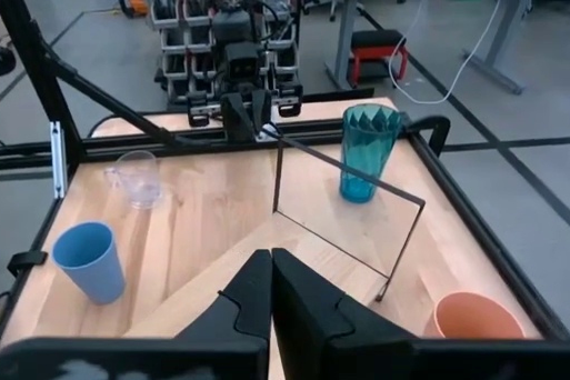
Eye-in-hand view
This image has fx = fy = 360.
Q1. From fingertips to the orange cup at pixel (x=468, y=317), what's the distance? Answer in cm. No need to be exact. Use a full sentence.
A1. The gap from the gripper tips to the orange cup at pixel (x=468, y=317) is around 36 cm.

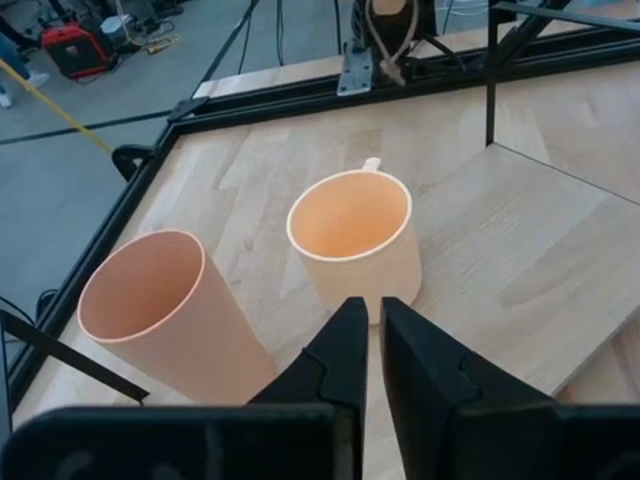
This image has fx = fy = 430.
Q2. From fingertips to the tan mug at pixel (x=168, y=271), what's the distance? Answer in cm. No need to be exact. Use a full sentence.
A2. The gap from the gripper tips to the tan mug at pixel (x=168, y=271) is around 20 cm.

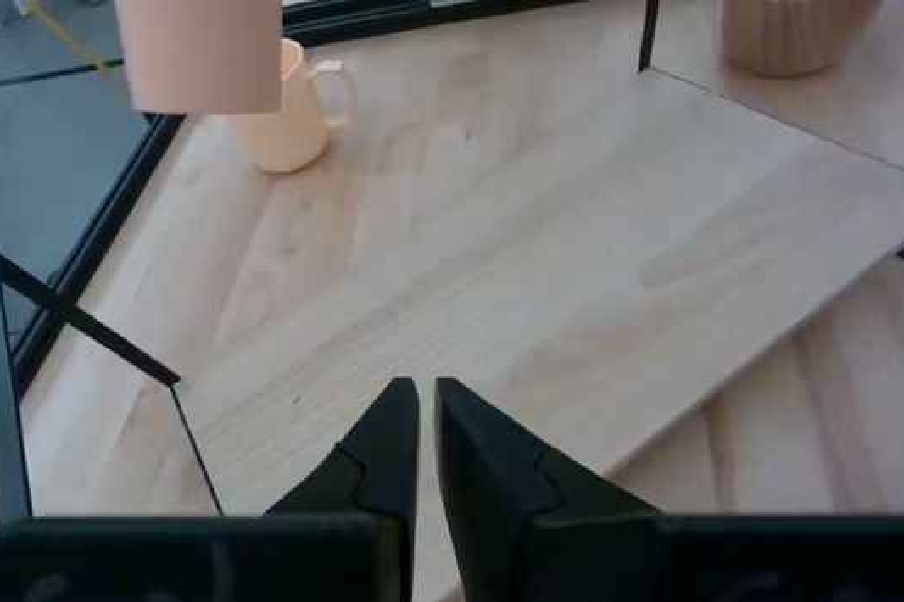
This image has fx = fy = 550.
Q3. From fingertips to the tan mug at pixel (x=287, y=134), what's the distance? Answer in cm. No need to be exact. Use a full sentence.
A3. The gap from the gripper tips to the tan mug at pixel (x=287, y=134) is around 41 cm.

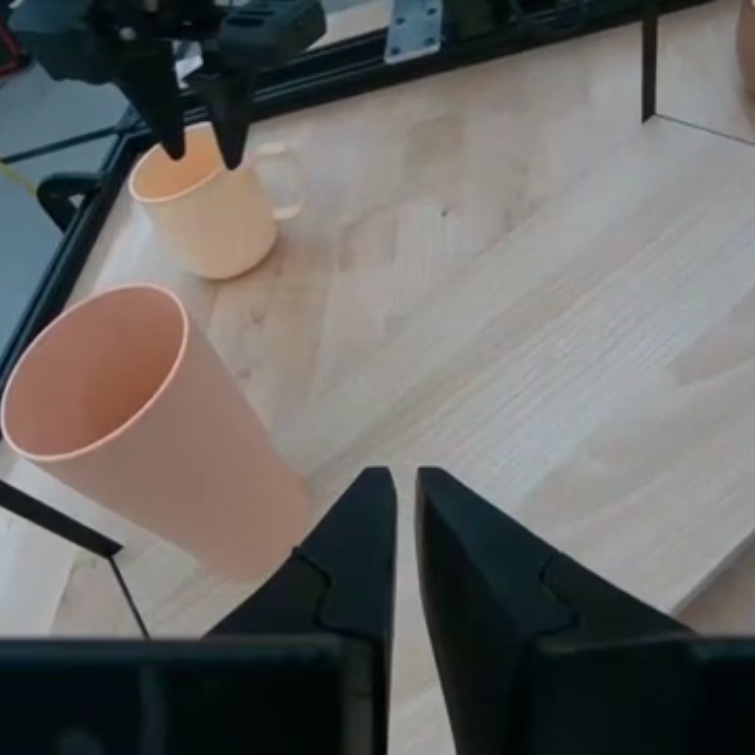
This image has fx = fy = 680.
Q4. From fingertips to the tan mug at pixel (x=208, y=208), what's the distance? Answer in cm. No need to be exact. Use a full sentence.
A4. The gap from the gripper tips to the tan mug at pixel (x=208, y=208) is around 40 cm.

